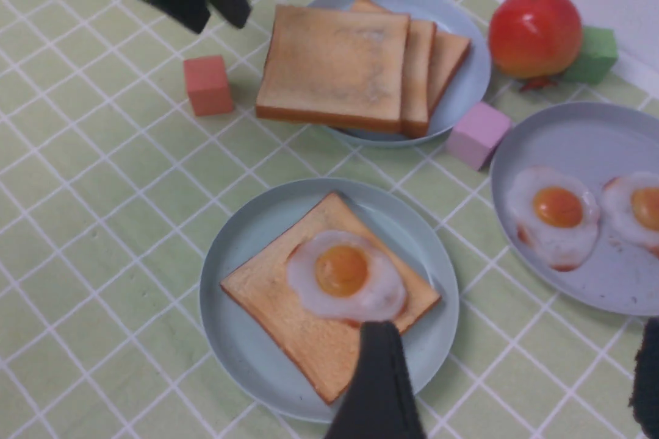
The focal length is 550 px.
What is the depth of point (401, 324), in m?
0.386
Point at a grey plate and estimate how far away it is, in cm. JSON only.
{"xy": [252, 358], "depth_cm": 39.5}
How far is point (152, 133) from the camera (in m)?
0.485
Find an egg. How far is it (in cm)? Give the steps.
Location: (551, 202)
Edges: (515, 178), (592, 249)
Span in the image = √((592 - 515)² + (249 - 178)²) = 105 px
Actual span ≈ 7.9 cm
Depth = focal length × actual span / span in the image = 550 × 7.9 / 105 = 41.4 cm
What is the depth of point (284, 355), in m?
0.382
